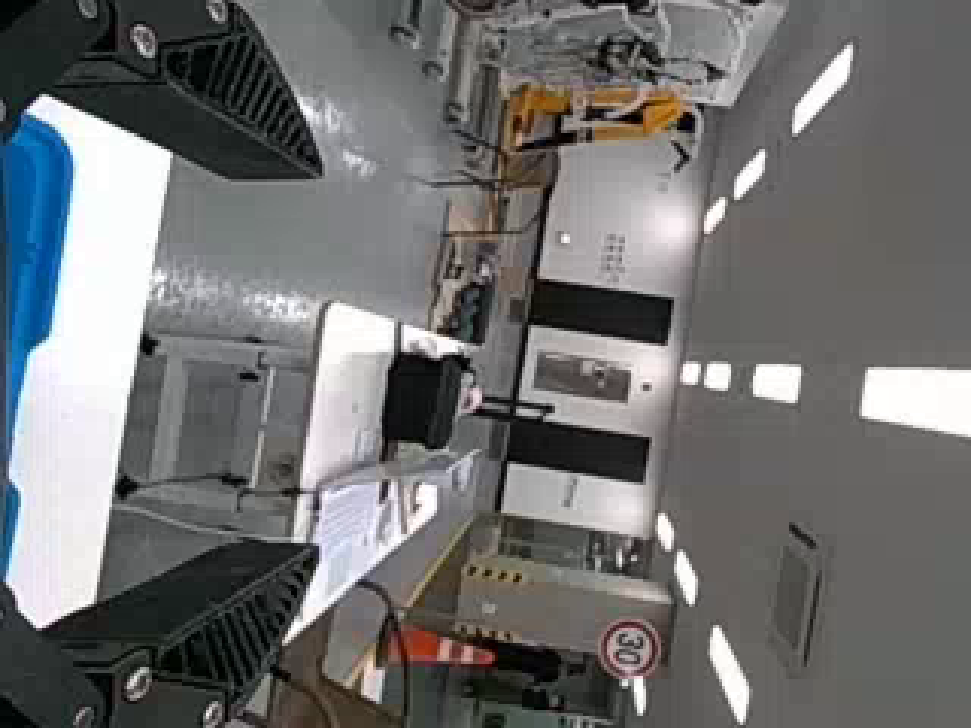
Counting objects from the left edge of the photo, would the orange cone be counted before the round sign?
yes

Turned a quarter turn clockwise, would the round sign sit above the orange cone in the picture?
no

